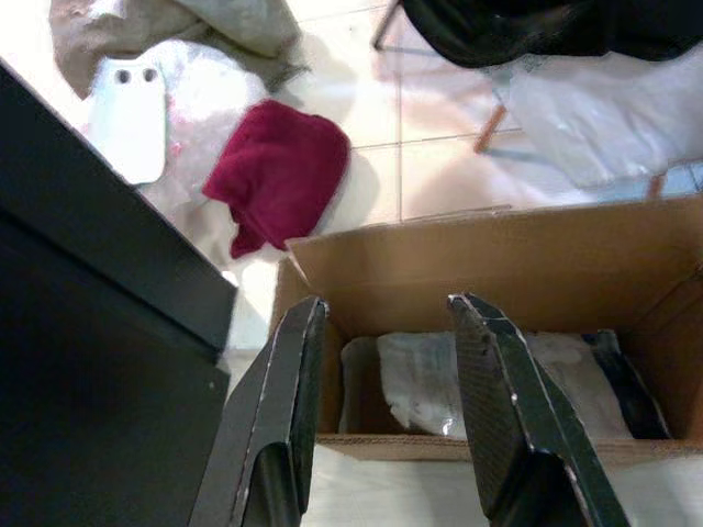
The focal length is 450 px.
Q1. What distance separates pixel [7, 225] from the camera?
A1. 45.2 cm

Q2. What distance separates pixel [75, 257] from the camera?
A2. 52.6 cm

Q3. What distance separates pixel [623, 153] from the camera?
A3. 64.1 cm

